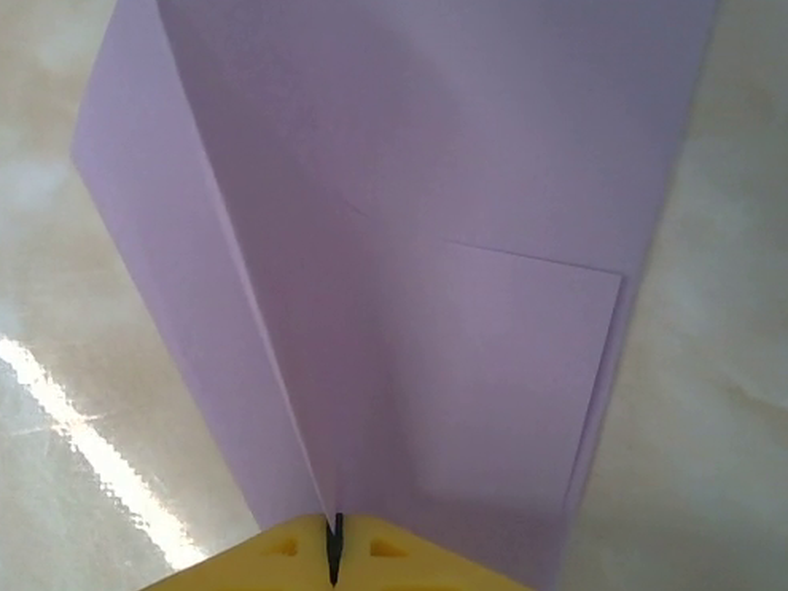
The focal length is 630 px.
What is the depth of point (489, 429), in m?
0.10
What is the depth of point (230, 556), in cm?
7.7
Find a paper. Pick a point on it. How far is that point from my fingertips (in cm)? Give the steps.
Where the fingertips would meet: pixel (337, 551), depth ≈ 9.3 cm
Paper: pixel (376, 152), depth ≈ 10.6 cm
Forward = object depth − fingertip depth = 10.6 − 9.3 = 1.3 cm
Right of the fingertips ≈ 0.7 cm
Down from the fingertips ≈ -6.3 cm
Distance = √(forward² + right² + down²) = √(1.3² + 0.7² + (-6.3)²) = 6.5 cm
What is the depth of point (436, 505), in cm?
10.0
